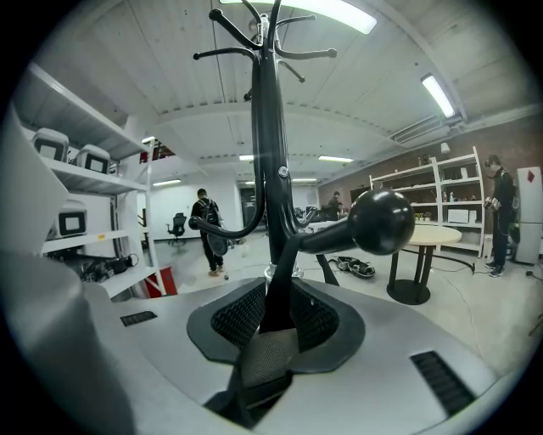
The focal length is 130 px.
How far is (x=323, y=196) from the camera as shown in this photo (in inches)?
186.57

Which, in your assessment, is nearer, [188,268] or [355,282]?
[355,282]

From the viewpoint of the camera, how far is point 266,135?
13.3 cm

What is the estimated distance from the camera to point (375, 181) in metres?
3.234

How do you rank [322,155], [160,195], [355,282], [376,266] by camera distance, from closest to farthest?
[355,282], [376,266], [322,155], [160,195]

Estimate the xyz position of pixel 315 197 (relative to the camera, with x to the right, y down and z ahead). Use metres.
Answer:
(1.515, -0.715, 4.732)

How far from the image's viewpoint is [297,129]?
2.476m

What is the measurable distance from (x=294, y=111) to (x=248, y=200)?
142.96 inches

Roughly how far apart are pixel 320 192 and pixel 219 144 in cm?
391.3

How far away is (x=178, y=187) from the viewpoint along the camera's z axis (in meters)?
4.071

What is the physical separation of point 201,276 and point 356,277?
2.666 m

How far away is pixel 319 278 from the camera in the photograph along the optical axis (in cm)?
189.6

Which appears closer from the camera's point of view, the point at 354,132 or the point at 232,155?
the point at 354,132

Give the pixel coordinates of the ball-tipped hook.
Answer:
(382, 222)

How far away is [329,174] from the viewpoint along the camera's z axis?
4501mm

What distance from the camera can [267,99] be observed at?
0.123 metres

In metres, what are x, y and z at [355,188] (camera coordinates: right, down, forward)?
(2.706, -0.946, 3.852)

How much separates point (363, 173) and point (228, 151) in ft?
14.157
